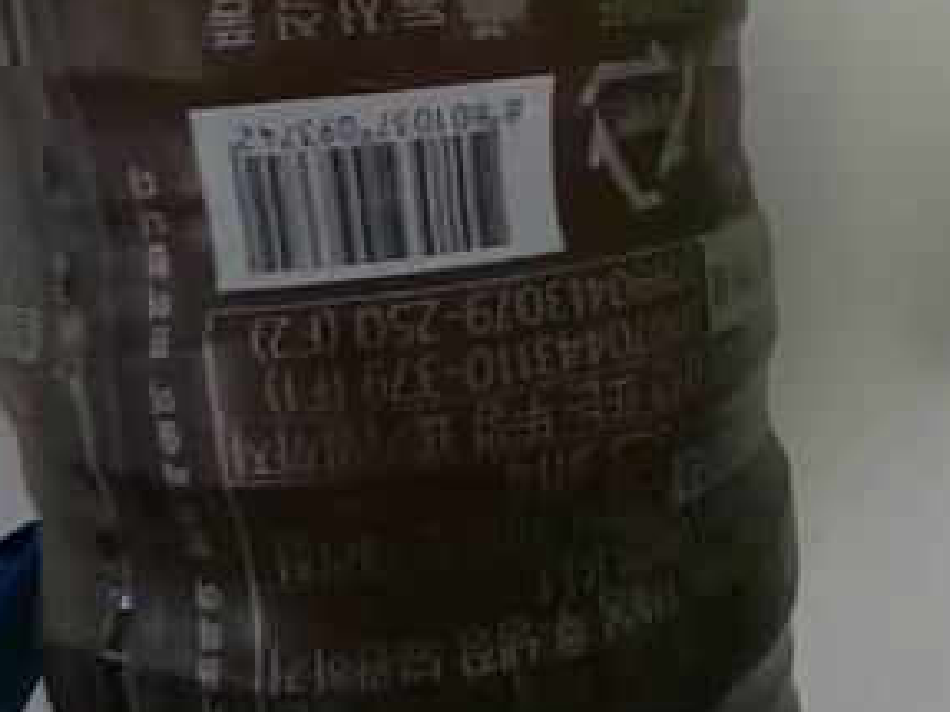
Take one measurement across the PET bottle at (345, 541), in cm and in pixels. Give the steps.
Real span ≈ 6.0 cm
Endpoints: (44, 569), (789, 500)
Apparent span = √((789 - 44)² + (569 - 500)²) = 748 px
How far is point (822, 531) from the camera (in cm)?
16.7
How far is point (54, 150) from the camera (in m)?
0.091
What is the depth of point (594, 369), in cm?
9.2
